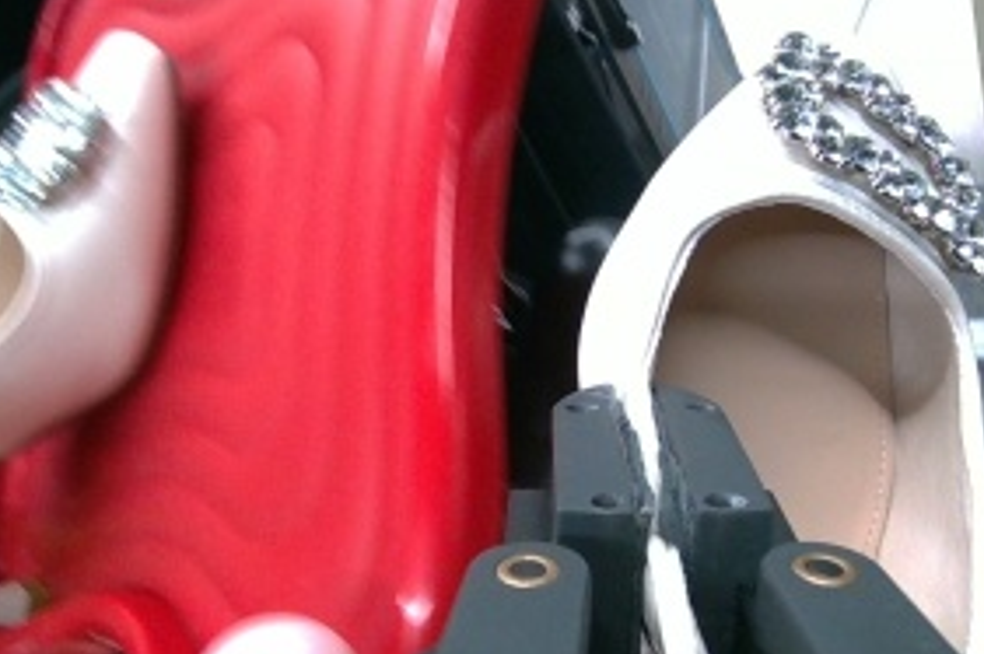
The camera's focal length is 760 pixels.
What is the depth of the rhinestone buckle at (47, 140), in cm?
23.6
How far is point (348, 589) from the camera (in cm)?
18.2
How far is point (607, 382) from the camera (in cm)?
12.6
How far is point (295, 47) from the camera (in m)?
0.23
